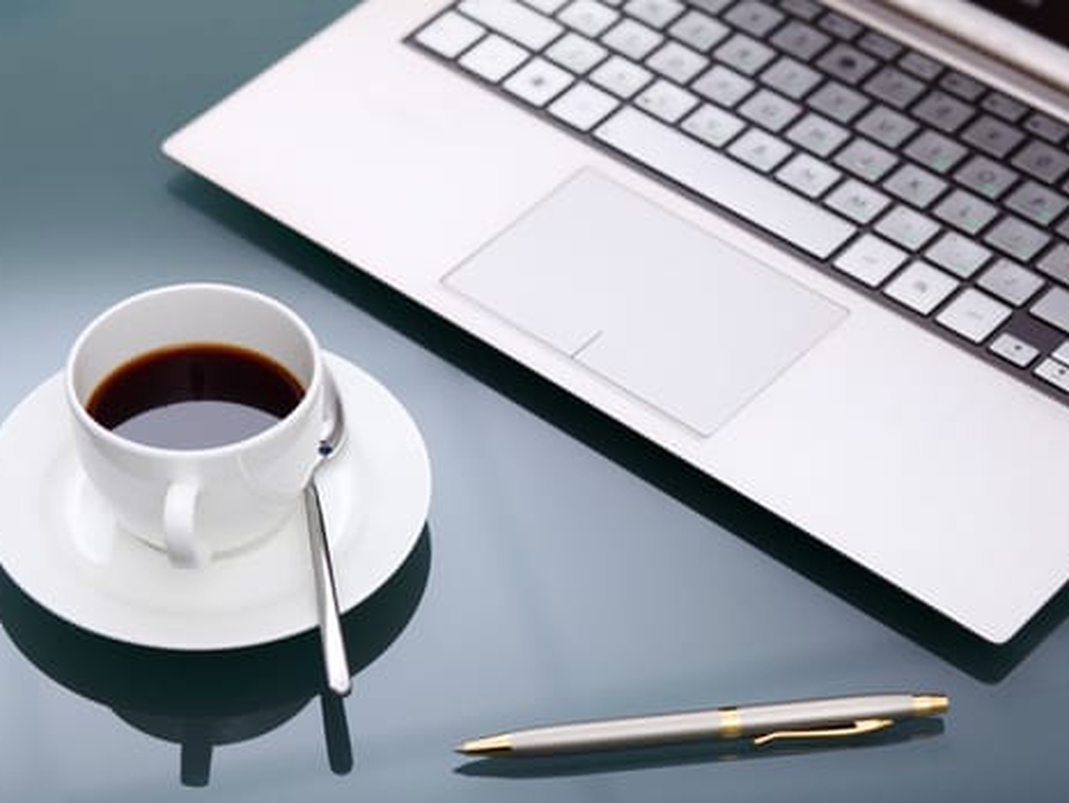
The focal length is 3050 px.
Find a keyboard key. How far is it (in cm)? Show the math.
Position in the image: (726, 182)
Endpoints: (606, 120), (843, 242)
Apparent span = √((843 - 606)² + (242 - 120)²) = 267 px
Actual span ≈ 9.0 cm
Depth = focal length × actual span / apparent span = 3050 × 9.0 / 267 = 102.8 cm
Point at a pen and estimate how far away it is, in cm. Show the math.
Position in the image: (719, 726)
Endpoints: (457, 749), (948, 703)
Apparent span = √((948 - 457)² + (749 - 703)²) = 493 px
Actual span ≈ 14.8 cm
Depth = focal length × actual span / apparent span = 3050 × 14.8 / 493 = 91.6 cm
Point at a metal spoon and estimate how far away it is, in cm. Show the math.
Position in the image: (324, 558)
Endpoints: (329, 388), (333, 691)
Apparent span = √((333 - 329)² + (691 - 388)²) = 303 px
Actual span ≈ 8.9 cm
Depth = focal length × actual span / apparent span = 3050 × 8.9 / 303 = 89.6 cm
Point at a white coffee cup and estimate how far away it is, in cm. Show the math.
Position in the image: (212, 473)
Endpoints: (189, 285), (207, 560)
Apparent span = √((207 - 189)² + (560 - 285)²) = 276 px
Actual span ≈ 8.2 cm
Depth = focal length × actual span / apparent span = 3050 × 8.2 / 276 = 90.6 cm
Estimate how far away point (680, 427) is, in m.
0.97
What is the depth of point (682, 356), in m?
0.98
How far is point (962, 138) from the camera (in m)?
1.05
